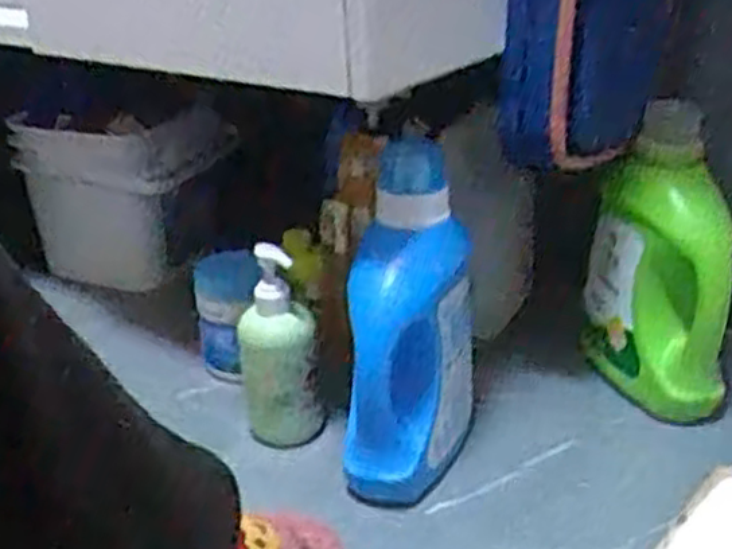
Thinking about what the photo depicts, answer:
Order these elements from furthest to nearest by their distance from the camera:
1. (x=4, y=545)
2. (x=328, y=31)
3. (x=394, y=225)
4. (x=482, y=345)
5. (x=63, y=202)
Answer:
(x=63, y=202) → (x=482, y=345) → (x=394, y=225) → (x=328, y=31) → (x=4, y=545)

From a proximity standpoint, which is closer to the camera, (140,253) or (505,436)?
(505,436)

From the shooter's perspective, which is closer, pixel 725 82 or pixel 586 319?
pixel 725 82

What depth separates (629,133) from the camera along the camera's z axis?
86.3 centimetres

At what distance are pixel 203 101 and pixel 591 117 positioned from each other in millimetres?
435

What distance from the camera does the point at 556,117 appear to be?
2.723 feet

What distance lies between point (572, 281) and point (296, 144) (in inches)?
12.44

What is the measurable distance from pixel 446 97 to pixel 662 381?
0.343 metres

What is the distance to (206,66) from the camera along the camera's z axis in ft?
2.469

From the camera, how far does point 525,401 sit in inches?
37.12

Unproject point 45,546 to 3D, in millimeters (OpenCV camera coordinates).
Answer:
(-163, 139, 491)

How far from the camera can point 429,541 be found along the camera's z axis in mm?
800

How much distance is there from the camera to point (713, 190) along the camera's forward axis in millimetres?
895

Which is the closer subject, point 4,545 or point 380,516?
point 4,545

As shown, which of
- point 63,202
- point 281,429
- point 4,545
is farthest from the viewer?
point 63,202

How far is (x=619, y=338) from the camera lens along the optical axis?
3.102 feet

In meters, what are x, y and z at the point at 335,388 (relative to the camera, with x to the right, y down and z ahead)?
(-0.027, 0.100, 0.853)

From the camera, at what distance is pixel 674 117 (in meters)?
0.844

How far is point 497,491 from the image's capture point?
2.679 ft

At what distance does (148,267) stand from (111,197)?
0.098 meters

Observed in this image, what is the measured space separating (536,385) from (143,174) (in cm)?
48.4

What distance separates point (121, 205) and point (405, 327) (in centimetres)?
43.9

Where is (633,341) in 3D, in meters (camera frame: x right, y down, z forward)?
(0.257, 0.064, 0.941)
